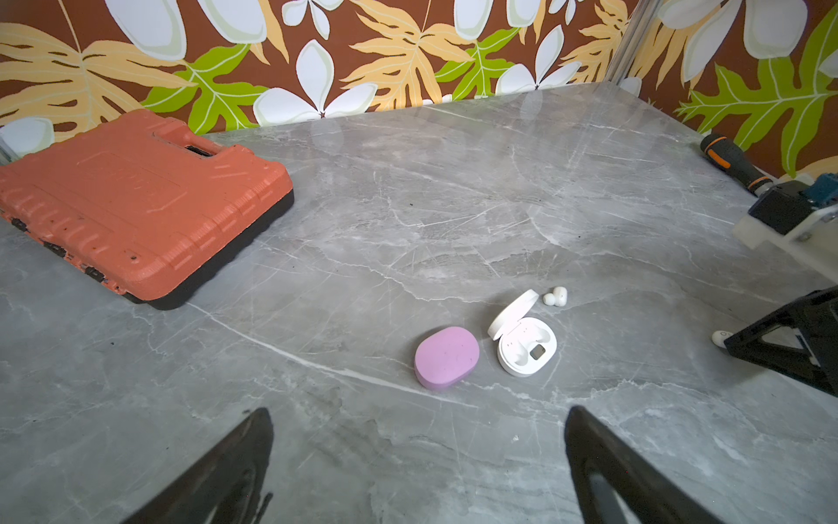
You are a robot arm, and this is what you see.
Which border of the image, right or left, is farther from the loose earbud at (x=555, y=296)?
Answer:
left
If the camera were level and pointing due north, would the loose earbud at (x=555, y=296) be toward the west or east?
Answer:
east
